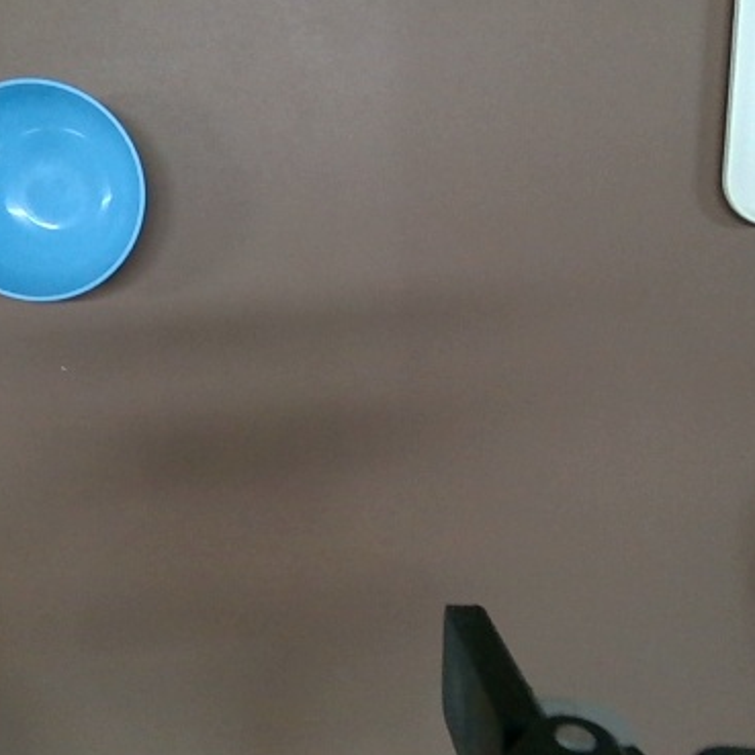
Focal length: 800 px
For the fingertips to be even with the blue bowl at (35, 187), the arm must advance 36.6 cm.
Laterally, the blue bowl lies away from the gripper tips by 13.9 cm to the left.
